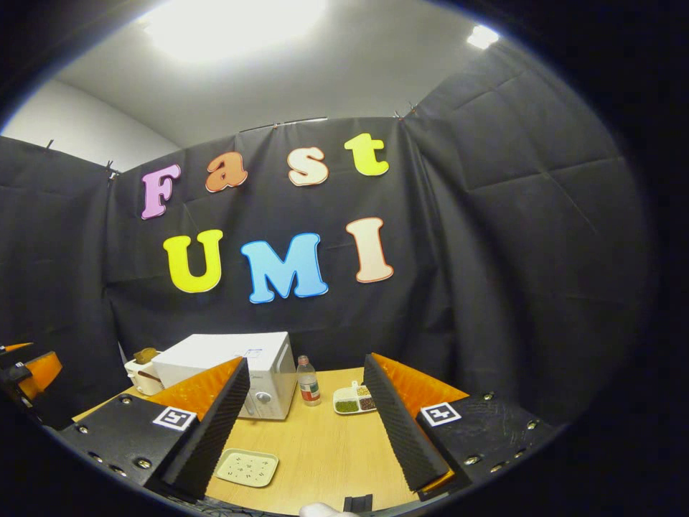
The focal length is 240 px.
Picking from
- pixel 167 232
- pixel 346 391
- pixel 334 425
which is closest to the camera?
pixel 334 425

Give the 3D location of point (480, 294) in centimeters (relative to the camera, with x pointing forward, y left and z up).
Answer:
(71.9, -49.9, -13.7)

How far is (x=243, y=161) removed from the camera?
3.188 feet

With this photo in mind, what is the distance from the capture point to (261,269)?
939 millimetres

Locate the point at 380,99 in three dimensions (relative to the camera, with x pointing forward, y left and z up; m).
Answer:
(1.942, -0.505, 1.968)

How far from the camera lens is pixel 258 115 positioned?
1.980 metres

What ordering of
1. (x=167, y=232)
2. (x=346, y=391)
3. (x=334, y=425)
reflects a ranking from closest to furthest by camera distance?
(x=334, y=425)
(x=346, y=391)
(x=167, y=232)

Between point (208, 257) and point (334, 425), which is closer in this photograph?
point (334, 425)

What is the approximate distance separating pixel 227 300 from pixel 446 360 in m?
1.057

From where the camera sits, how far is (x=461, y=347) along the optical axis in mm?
764

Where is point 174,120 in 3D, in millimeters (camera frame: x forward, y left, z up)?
(1584, 1781, 1823)

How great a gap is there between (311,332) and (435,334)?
0.549m

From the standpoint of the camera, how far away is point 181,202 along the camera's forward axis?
2.977 feet

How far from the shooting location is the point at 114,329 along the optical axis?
0.667m

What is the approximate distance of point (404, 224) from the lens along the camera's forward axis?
39.64 inches

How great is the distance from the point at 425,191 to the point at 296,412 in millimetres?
1128

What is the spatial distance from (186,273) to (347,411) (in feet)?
3.073

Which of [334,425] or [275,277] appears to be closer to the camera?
[334,425]

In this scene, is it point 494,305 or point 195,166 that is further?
point 195,166

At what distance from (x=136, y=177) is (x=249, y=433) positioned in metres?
1.538

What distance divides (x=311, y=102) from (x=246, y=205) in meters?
1.916

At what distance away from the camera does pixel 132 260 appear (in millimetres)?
802

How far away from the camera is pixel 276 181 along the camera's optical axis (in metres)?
0.980
